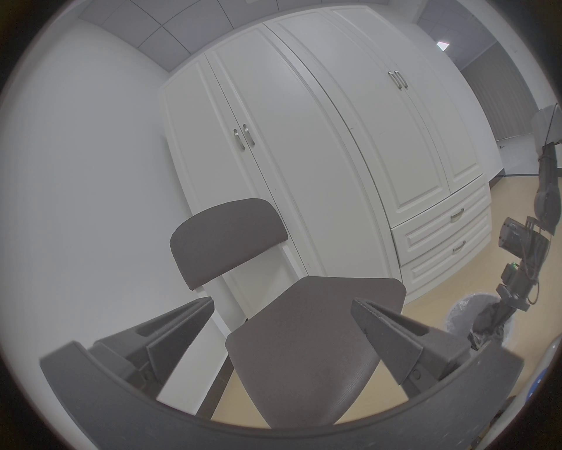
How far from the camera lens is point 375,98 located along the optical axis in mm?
468

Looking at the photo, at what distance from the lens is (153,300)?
501 millimetres

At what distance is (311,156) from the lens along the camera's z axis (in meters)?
0.560

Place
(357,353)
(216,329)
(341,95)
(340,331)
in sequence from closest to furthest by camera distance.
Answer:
(357,353) < (340,331) < (341,95) < (216,329)

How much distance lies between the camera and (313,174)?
57.1cm

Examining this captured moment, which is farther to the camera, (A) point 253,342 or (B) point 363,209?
(B) point 363,209

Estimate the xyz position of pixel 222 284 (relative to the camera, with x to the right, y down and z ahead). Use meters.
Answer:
(-0.336, 0.340, 0.811)

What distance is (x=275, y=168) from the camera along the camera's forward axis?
0.590 metres

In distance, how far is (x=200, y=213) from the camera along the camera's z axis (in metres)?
0.443

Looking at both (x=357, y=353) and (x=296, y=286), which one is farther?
(x=296, y=286)

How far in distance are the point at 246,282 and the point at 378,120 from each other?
0.930m

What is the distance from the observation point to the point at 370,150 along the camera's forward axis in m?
0.518

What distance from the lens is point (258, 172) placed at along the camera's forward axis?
1.978ft

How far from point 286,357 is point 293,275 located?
1.366 feet

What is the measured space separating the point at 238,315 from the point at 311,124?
110.8 cm

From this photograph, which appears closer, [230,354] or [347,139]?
[230,354]

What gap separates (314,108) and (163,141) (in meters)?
1.122

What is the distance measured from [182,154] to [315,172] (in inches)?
25.93

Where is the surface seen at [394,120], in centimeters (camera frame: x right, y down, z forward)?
(48.9, -45.1, 47.3)

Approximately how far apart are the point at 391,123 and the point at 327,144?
1.038 ft

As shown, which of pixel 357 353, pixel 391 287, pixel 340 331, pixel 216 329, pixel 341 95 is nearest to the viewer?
pixel 357 353

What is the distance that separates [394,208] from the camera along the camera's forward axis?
0.538 metres

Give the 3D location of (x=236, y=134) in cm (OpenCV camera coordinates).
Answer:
(-19.2, -39.3, 57.9)
